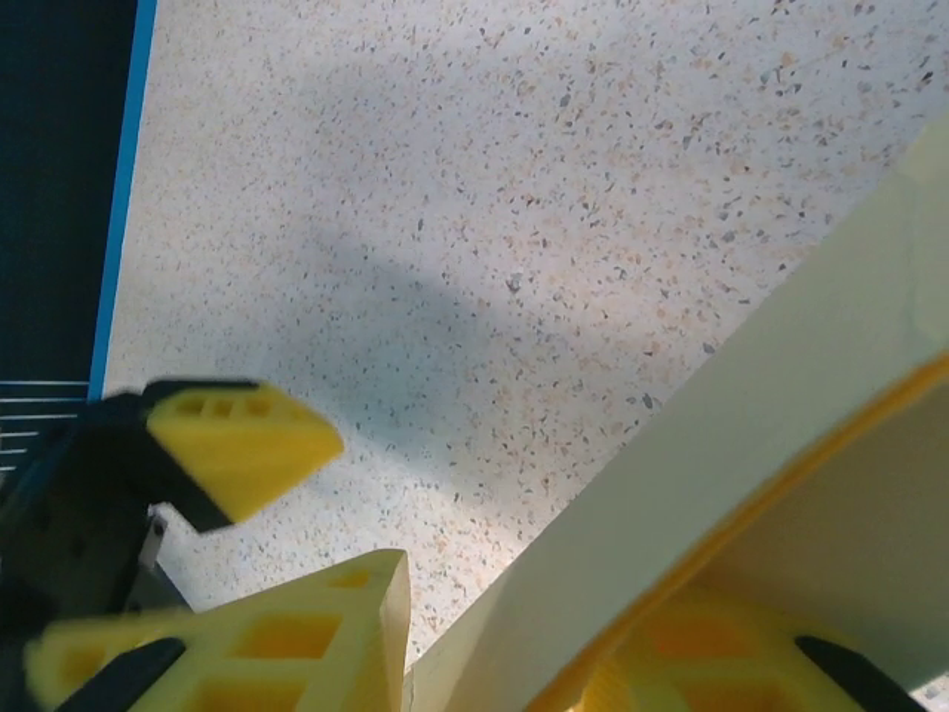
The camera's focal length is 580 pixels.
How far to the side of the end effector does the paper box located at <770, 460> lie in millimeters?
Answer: 26mm to the right.
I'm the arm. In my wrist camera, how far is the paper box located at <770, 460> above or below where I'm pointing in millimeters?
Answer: 40mm up.
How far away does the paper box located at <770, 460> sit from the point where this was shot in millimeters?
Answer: Approximately 54mm.
